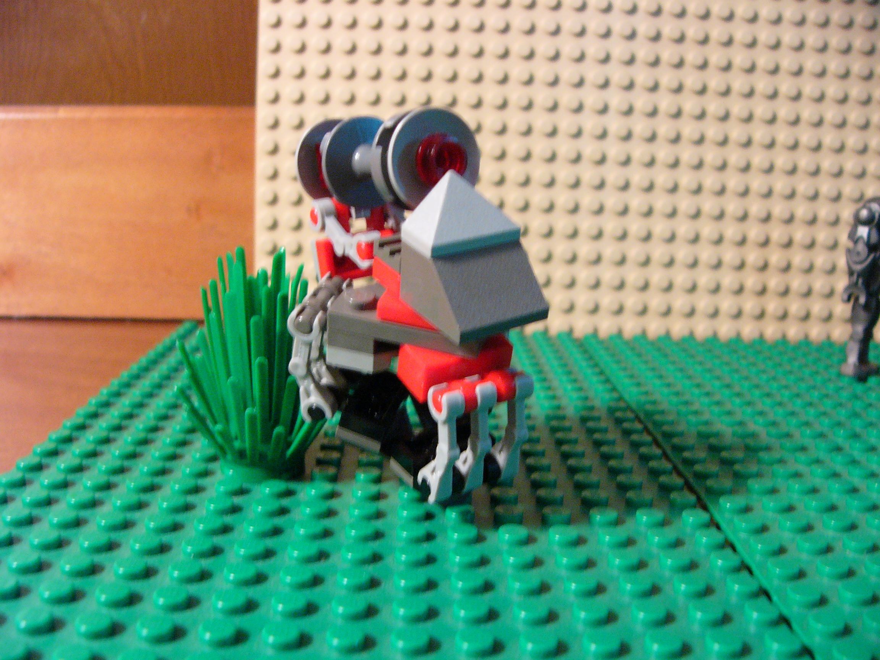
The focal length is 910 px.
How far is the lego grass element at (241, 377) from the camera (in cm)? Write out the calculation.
Opposite edges: (237, 248), (263, 479)
Real size ≈ 4.2 cm
Size in the image = sqrt((263 - 237)^2 + (479 - 248)^2) = 232 px
Depth = focal length * real size / size in the image = 910 * 4.2 / 232 = 16.5 cm
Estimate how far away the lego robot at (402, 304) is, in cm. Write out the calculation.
Opposite edges: (452, 112), (429, 501)
Real size ≈ 7.2 cm
Size in the image = sqrt((452 - 429)^2 + (501 - 112)^2) = 390 px
Depth = focal length * real size / size in the image = 910 * 7.2 / 390 = 16.8 cm
